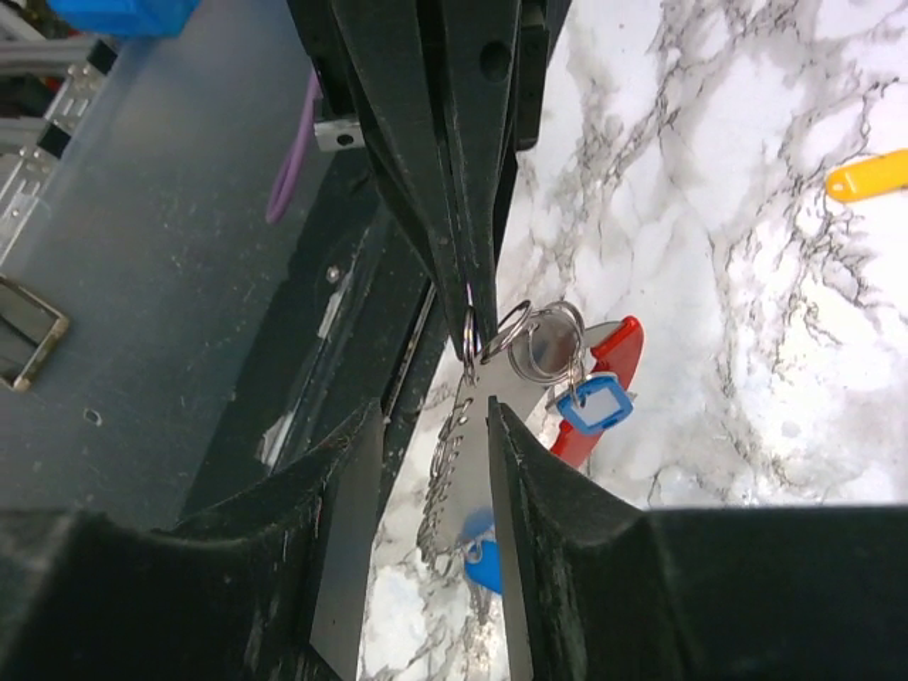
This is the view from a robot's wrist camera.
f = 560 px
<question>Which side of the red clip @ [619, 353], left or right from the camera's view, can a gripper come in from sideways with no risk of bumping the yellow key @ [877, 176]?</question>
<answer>Left.</answer>
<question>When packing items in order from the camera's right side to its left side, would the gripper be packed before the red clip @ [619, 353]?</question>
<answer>No.</answer>
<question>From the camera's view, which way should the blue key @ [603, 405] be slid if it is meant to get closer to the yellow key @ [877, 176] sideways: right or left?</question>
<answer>Right.</answer>
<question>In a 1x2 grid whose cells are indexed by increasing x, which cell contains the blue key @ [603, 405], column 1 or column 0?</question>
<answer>Column 1.</answer>
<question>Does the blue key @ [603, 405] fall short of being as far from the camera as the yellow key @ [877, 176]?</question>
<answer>Yes.</answer>
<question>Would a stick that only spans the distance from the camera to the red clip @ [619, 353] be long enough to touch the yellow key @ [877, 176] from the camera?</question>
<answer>No.</answer>
